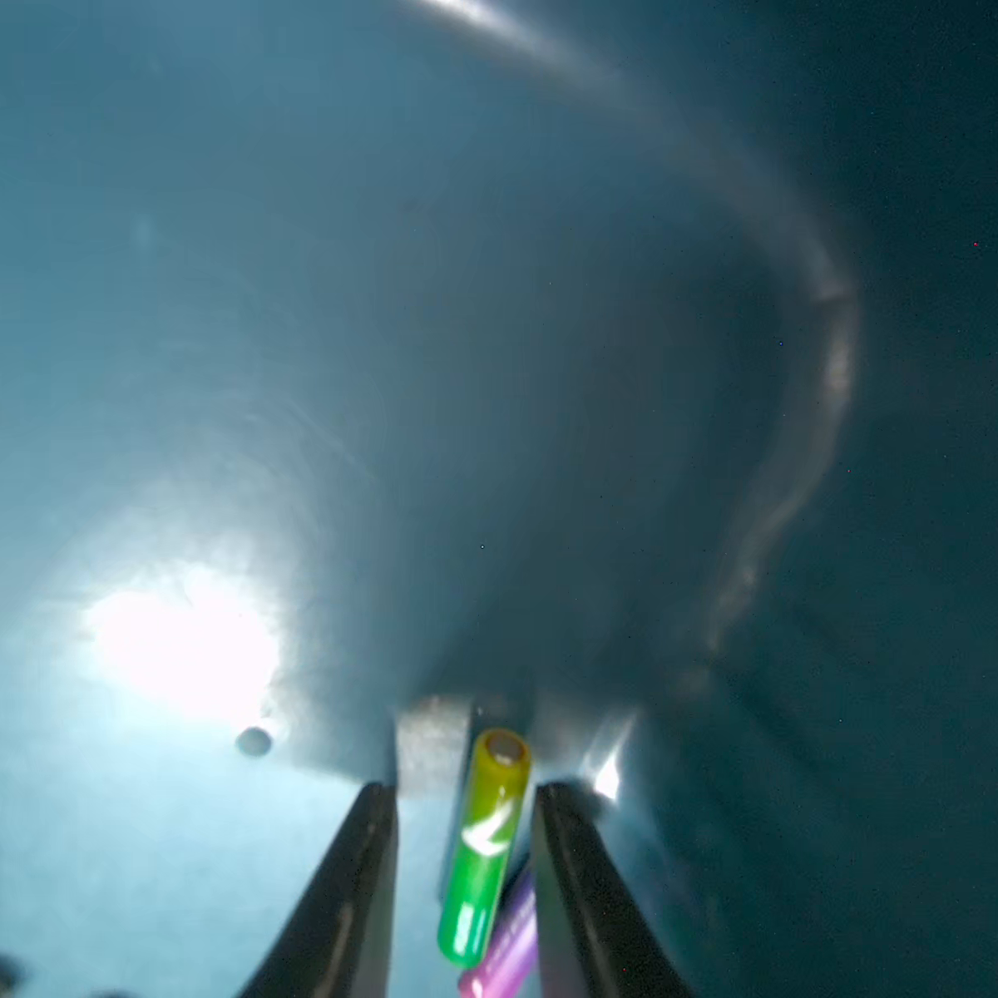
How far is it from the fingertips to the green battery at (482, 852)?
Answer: Distance is 0.009 meters.
